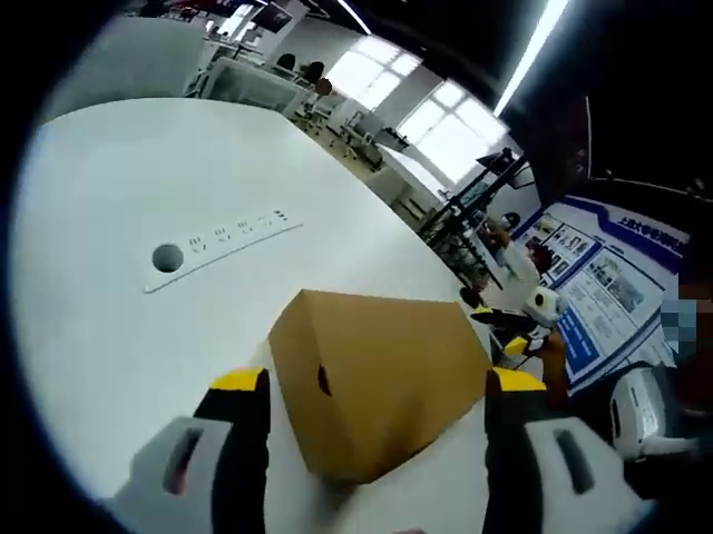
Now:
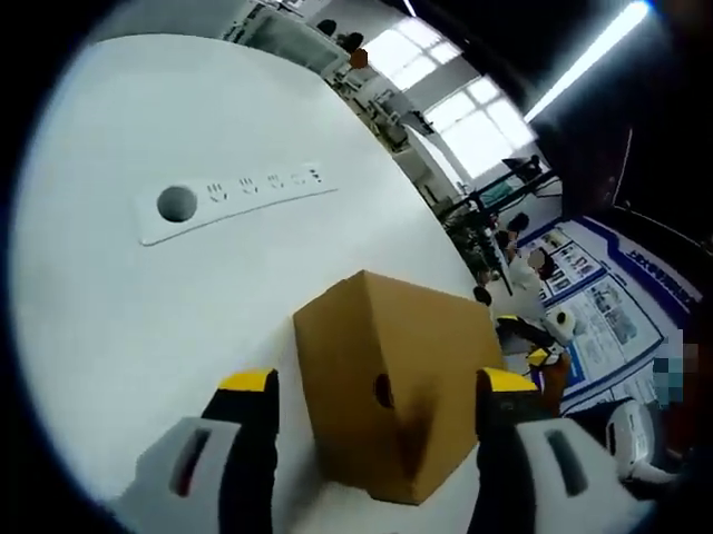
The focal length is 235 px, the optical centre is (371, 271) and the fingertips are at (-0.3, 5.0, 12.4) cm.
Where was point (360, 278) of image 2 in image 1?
[301, 297]
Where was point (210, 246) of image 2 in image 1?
[198, 288]
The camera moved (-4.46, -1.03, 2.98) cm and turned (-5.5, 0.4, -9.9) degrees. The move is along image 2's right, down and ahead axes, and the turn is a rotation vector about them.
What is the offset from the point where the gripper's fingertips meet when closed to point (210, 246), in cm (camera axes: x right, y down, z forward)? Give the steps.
In image 1: (198, 288)
Lens distortion: too large to triangulate
Depth by eye ≈ 16.1 cm
Right of the camera ≈ -13.5 cm
Down from the camera ≈ -2.1 cm
Offset = (right, down, depth) - fingertips = (-13.5, -2.1, 16.1) - (-0.3, 5.0, 12.4) = (-13.2, -7.1, 3.7) cm
Would the fingertips close on that exact spot? no
